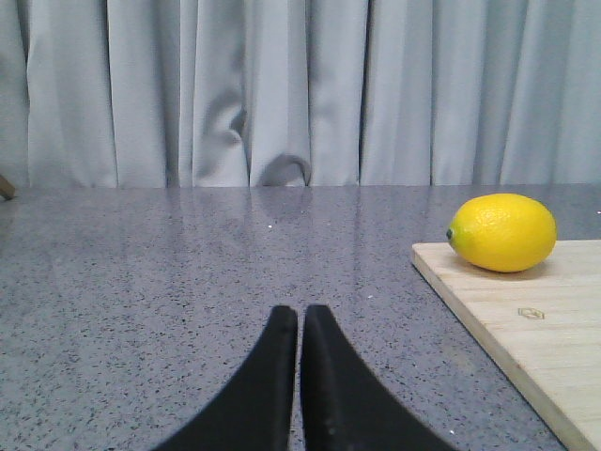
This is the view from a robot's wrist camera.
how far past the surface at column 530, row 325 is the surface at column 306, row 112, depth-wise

About 42.3 cm

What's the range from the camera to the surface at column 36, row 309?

About 34.4 cm

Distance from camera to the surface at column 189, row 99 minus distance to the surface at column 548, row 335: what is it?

About 40.1 cm

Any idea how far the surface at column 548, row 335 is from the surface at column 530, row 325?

About 1.4 cm

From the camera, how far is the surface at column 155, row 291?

About 37.4 cm

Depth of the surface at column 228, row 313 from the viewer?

About 34.1 cm

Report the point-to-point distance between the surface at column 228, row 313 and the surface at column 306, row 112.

About 44.6 cm

